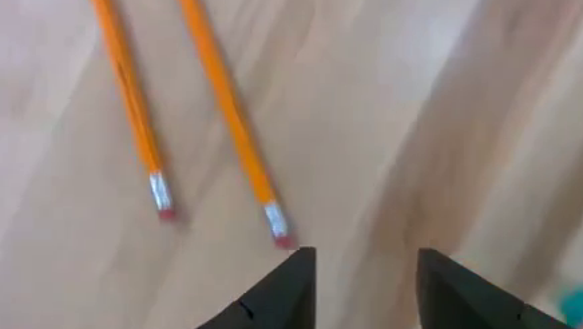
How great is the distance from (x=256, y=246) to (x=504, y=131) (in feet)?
0.384

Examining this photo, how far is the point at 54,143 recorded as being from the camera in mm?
192

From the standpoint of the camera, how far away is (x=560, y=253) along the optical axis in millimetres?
177

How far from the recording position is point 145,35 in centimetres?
18.8

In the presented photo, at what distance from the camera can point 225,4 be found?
0.185m

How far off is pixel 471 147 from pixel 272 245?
3.74 inches

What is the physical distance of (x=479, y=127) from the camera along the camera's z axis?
0.178 meters

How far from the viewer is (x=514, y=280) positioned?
0.179 meters

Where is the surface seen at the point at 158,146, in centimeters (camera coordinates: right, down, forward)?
(-5.5, -0.7, 18.9)

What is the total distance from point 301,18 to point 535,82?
10.2 centimetres

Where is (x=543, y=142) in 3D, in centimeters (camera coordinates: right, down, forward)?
(10.8, -1.0, 17.6)

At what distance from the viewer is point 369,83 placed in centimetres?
18.1

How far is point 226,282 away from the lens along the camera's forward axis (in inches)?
7.42

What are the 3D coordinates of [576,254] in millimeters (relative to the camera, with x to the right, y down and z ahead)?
(126, 39, 176)

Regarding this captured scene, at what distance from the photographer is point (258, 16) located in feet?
0.603

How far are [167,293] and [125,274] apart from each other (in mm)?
20

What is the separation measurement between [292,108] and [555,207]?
0.122 meters

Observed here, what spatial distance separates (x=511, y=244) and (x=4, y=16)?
232 millimetres
